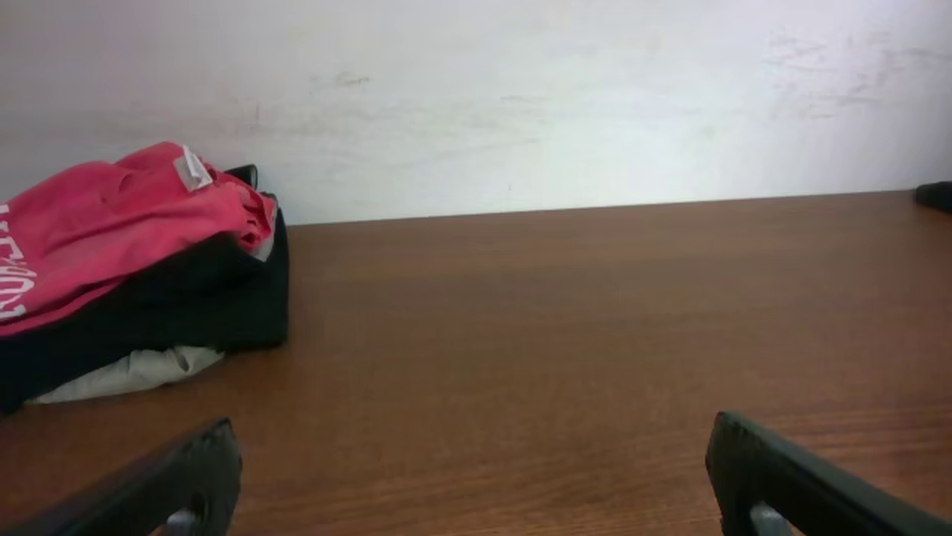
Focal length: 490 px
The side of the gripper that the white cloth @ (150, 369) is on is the left.
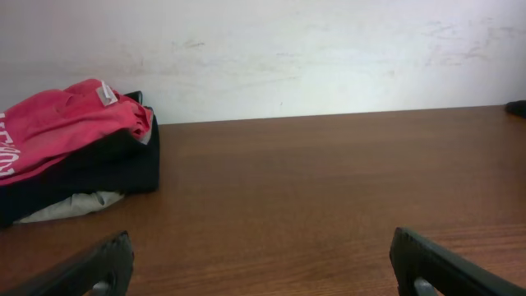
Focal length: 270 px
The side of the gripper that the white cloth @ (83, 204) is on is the left.
